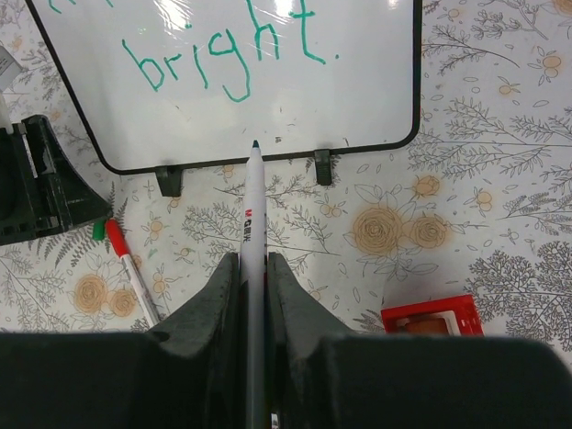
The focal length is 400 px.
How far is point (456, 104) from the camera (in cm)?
34.5
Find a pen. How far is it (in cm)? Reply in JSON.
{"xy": [113, 229], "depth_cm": 40.5}
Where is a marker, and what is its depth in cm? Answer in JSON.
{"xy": [253, 203], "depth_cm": 15.6}
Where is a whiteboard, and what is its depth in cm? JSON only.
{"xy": [205, 70], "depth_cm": 32.4}
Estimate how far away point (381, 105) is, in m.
0.313
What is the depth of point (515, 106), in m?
0.331
